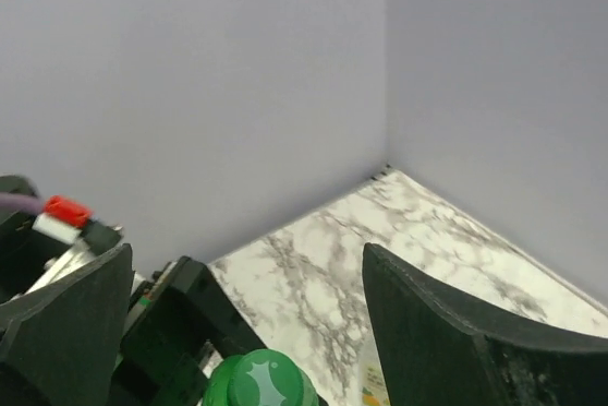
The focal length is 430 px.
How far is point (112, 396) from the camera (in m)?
0.196
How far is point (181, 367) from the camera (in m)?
0.251
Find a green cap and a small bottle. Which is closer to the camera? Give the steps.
Green cap: at (265, 386), depth: about 16.2 cm
Small bottle: at (374, 399), depth: about 56.6 cm
Depths: 16.2 < 56.6
Closer: green cap
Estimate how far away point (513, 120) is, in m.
0.694
